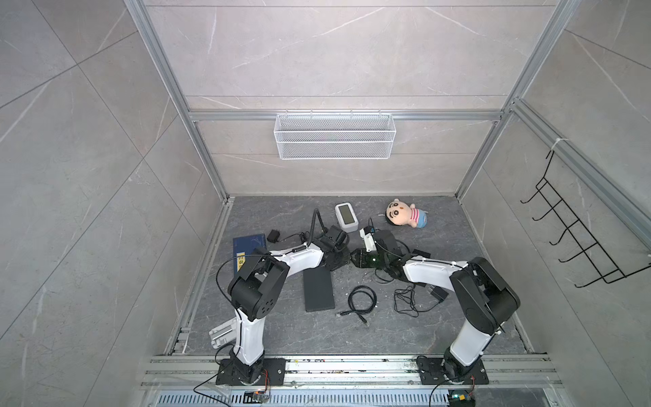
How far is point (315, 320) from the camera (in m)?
0.850
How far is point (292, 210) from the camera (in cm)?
117.5
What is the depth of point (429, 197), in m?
1.240
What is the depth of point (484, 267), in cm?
51.7
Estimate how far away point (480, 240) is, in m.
1.124
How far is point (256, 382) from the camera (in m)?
0.722
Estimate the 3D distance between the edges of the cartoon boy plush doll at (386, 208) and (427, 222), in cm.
18.2
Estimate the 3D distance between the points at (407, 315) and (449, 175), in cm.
70.7
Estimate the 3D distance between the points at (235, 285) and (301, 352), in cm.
40.6
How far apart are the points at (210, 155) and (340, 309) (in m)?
0.849
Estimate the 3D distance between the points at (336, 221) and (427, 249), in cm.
40.7
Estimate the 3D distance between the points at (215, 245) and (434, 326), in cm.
91.9
